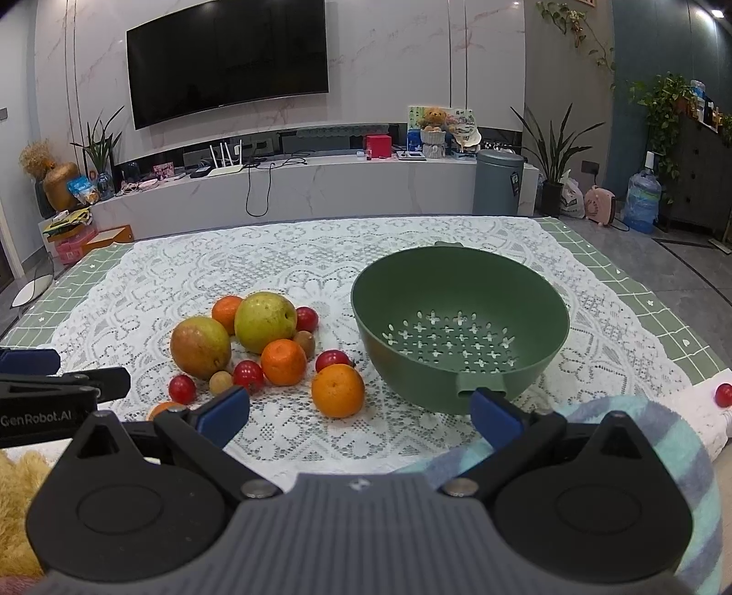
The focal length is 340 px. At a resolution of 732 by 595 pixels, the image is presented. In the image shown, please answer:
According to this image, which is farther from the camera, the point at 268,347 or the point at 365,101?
the point at 365,101

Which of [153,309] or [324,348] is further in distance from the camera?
[153,309]

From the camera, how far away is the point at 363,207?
5.985 ft

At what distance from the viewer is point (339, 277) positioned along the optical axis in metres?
0.490

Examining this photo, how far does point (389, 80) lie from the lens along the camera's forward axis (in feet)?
5.383

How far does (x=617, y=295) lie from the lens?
0.427 meters

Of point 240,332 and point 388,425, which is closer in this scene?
point 388,425

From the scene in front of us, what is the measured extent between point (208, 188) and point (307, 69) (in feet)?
2.833

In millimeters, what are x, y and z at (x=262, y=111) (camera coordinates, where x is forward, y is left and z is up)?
(1705, 570, 1140)

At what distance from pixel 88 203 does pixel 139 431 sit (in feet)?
8.168

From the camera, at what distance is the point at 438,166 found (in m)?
1.703

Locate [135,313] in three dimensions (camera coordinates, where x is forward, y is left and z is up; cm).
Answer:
(43.5, 33.7, -0.8)

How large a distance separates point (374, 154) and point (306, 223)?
1.299 meters

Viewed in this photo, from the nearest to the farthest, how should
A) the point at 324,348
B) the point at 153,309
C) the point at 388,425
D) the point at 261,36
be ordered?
1. the point at 388,425
2. the point at 324,348
3. the point at 153,309
4. the point at 261,36

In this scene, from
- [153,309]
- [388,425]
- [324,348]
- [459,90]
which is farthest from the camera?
[459,90]

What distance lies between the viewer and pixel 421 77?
1.632m

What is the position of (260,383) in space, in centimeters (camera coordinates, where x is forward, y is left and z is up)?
(30.6, 9.4, -7.0)

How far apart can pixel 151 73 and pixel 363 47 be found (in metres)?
1.268

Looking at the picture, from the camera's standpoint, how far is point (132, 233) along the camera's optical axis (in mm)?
1817

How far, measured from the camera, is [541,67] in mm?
1532

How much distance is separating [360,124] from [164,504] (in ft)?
6.814

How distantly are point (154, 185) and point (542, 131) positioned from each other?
244.6 cm

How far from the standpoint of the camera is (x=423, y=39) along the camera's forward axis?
1.489 m
